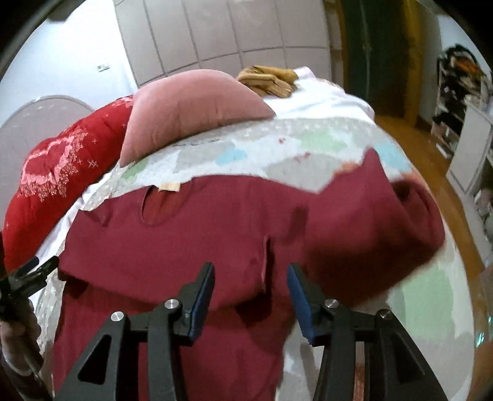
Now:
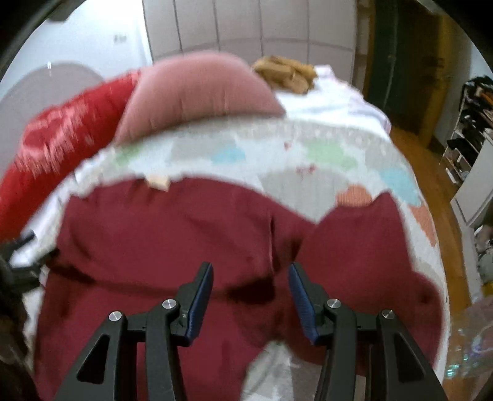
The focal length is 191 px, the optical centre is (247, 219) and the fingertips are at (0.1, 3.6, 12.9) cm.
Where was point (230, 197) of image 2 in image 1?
[240, 186]
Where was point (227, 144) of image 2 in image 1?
[227, 147]
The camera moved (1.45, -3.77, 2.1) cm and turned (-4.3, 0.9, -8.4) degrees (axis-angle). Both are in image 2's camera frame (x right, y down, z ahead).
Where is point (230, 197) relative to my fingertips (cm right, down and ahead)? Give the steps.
Same point in image 1: (240, 186)
Lens distortion: small
With the camera's turn undone = (240, 186) rotated by (4.3, -0.9, 8.4) degrees = (243, 170)
Disparity in y = 170 - 197 = -27 px
Pixels from centre = 170 - 219 = -49 px
Depth = (focal length × move down - pixels from centre × move ahead) / disparity = (191 × (-3.77) - (-49) × 2.1) / (-27) = (-720.07 - (-102.9)) / (-27) = -617.17 / (-27) = 22.9 cm
Right of the camera = (x - centre x) × depth / focal length = (230 - 247) × 22.9 / 191 = -2.0 cm
Down from the camera = (y - centre y) × depth / focal length = (197 - 219) × 22.9 / 191 = -2.6 cm
Offset = (right, down, depth) - fingertips = (-2.0, -2.6, 22.9) - (0.1, 3.6, 12.9) = (-2.1, -6.2, 10.0) cm
If I closed now, would that point be between the fingertips? no
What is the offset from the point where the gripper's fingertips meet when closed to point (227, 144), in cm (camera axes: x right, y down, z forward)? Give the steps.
Same point in image 1: (227, 147)
Lens distortion: small
With the camera's turn undone = (227, 147) rotated by (4.3, -0.9, 8.4) degrees = (235, 128)
Disparity in y = 128 - 144 = -16 px
Pixels from centre = 128 - 219 = -91 px
Depth = (focal length × move down - pixels from centre × move ahead) / disparity = (191 × (-3.77) - (-91) × 2.1) / (-16) = (-720.07 - (-191.1)) / (-16) = -528.97 / (-16) = 33.1 cm
Right of the camera ≈ -3.7 cm
Down from the camera ≈ -13.8 cm
Offset = (right, down, depth) - fingertips = (-3.7, -13.8, 33.1) - (0.1, 3.6, 12.9) = (-3.8, -17.4, 20.2) cm
If I closed now, would that point be between the fingertips? no
